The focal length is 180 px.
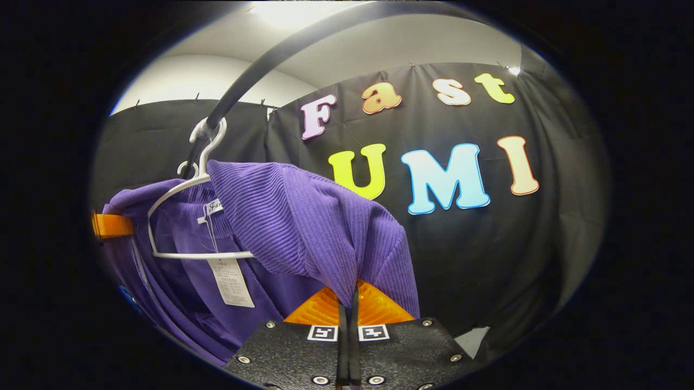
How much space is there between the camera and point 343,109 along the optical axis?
915 mm

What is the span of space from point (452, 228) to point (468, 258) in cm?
20.1

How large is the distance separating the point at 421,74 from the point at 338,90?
1.781 ft

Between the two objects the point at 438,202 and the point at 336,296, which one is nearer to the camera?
the point at 336,296

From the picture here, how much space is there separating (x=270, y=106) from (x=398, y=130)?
116.4cm

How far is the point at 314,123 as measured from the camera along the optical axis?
3.289 feet

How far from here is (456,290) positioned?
65.9 cm

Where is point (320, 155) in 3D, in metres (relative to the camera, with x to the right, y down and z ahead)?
(-0.168, -0.299, 1.002)

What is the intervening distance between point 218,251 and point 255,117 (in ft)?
4.662

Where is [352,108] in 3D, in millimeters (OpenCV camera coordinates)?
(23, -600, 891)

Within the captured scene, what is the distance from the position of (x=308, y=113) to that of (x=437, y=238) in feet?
3.720

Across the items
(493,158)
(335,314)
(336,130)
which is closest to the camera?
(335,314)

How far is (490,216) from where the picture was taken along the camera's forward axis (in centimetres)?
58.9

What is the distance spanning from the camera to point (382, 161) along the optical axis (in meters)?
0.835

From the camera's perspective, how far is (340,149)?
3.090 ft

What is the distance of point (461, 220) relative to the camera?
65.5 centimetres

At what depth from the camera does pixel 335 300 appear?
9.9cm

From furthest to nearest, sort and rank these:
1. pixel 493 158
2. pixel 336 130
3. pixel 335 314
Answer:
1. pixel 336 130
2. pixel 493 158
3. pixel 335 314

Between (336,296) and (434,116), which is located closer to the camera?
(336,296)

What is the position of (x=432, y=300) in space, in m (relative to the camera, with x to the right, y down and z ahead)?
(0.465, 0.634, 0.717)

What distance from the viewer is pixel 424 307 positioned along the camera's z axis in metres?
0.737

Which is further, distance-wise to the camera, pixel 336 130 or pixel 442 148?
pixel 336 130

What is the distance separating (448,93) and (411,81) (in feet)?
0.726
